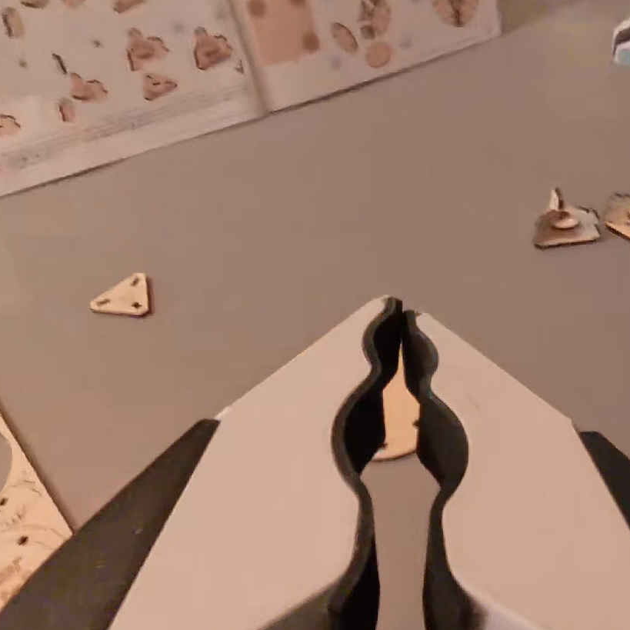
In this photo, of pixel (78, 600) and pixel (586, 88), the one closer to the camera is pixel (78, 600).
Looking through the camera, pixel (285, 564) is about 2.9 inches away.
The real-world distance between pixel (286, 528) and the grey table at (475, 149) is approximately 12.5 inches.
